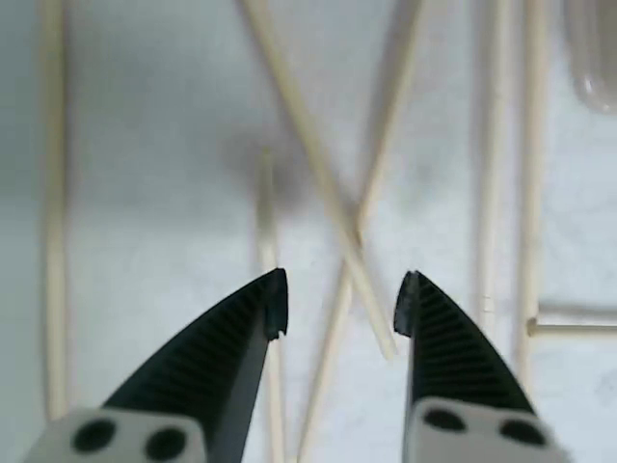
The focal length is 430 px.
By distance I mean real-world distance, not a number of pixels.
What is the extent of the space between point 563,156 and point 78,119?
147mm

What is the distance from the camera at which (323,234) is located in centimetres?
14.1

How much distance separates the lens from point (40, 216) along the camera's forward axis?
0.129 metres

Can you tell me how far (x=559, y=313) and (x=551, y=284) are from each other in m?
0.013

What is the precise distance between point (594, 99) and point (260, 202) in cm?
10.6

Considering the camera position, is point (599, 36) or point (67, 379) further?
point (67, 379)

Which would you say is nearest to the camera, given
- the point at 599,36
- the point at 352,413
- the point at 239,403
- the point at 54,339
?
the point at 239,403

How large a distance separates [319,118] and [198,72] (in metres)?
0.036

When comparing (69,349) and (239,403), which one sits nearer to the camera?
(239,403)

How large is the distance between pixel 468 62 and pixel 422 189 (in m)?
0.039

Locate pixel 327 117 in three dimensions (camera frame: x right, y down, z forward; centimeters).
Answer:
(0.3, -3.4, 12.8)

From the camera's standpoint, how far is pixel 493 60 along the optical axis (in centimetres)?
12.6

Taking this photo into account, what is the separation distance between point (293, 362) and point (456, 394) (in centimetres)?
8.4

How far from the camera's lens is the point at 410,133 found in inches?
5.21

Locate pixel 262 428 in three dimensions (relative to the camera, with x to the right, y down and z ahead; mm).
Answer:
(-21, 75, 167)

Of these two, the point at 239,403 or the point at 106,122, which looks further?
the point at 106,122

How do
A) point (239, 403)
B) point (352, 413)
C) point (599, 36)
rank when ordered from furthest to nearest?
point (352, 413) → point (599, 36) → point (239, 403)

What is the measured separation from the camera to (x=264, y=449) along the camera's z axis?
0.170m

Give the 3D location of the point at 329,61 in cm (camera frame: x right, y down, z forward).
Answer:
(0.3, -4.8, 12.3)

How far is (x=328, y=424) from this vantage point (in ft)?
0.556

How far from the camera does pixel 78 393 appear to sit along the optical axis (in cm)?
15.2

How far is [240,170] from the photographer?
13.0 centimetres

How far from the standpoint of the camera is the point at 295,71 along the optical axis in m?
0.123
